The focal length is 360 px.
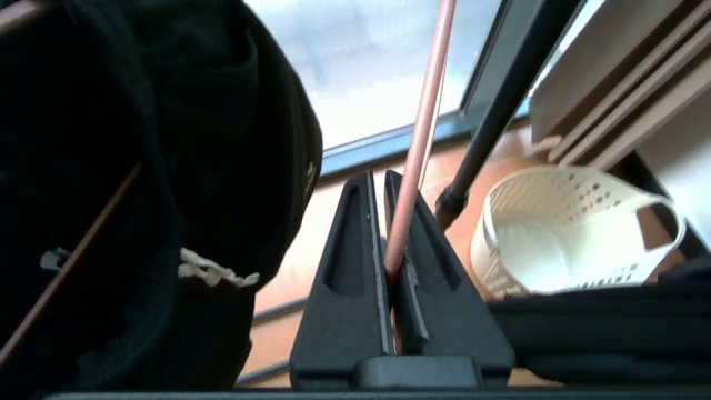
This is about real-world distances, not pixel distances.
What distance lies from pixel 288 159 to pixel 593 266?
104.6 cm

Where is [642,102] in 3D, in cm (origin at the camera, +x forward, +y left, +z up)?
(97.9, -79.5, 26.5)

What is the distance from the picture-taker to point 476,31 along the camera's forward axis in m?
1.022

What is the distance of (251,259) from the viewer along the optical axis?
0.412 metres

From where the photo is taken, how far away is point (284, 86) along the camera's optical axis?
0.378m

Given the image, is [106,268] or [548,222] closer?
[106,268]

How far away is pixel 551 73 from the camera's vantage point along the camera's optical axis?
1.101 m

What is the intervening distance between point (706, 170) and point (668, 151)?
11.5 cm

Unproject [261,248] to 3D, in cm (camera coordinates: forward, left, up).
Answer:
(42.2, 10.5, -5.7)

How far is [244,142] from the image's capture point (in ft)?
1.145

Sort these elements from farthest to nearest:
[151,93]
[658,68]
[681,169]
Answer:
[681,169], [658,68], [151,93]

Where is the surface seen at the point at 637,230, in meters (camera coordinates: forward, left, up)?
(0.931, -0.742, -0.080)

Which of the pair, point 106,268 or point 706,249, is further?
point 706,249

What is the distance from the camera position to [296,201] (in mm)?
461

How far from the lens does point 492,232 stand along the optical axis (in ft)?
2.805

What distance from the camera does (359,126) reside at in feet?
4.112

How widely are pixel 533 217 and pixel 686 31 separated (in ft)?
2.029

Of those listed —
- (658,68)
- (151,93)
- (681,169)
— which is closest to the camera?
(151,93)

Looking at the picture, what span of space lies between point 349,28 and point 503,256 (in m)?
0.851

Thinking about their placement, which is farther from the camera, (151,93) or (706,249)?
(706,249)

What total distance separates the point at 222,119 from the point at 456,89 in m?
1.092

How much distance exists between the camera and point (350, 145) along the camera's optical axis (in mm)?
1313

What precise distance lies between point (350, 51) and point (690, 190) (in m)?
1.128
